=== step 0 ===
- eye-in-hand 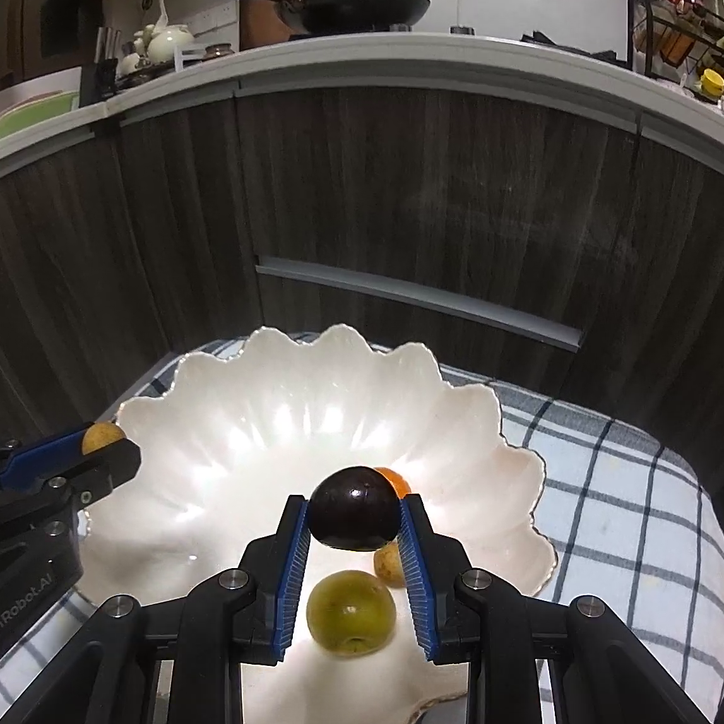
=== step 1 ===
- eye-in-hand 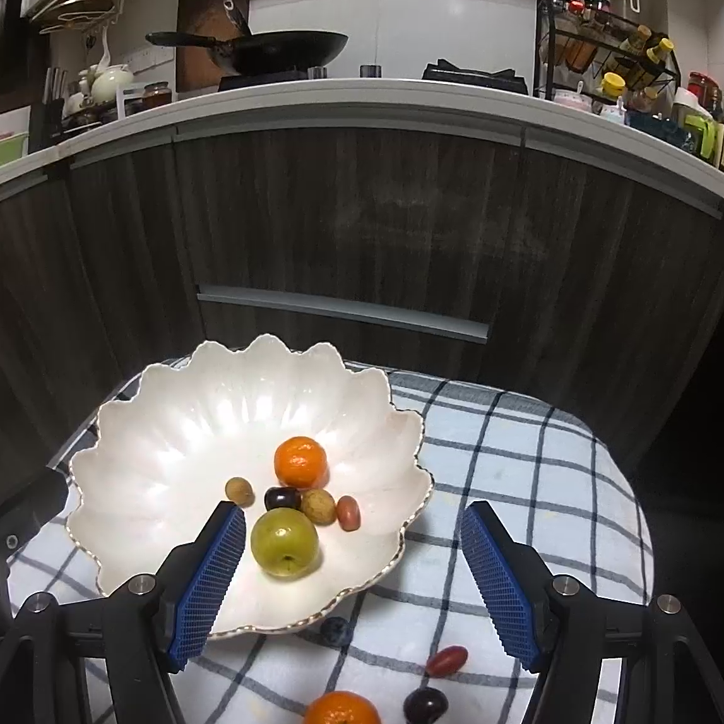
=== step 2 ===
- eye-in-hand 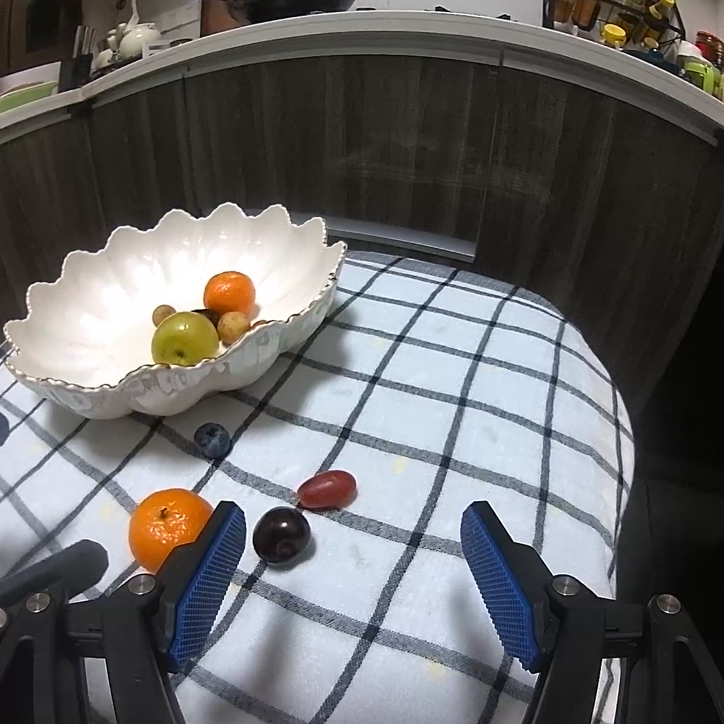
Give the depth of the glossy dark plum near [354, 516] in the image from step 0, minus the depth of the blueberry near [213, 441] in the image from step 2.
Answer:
-0.109 m.
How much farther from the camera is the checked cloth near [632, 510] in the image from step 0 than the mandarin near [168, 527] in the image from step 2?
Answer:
0.095 m.
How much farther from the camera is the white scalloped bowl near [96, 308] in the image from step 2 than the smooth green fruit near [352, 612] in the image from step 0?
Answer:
0.139 m.
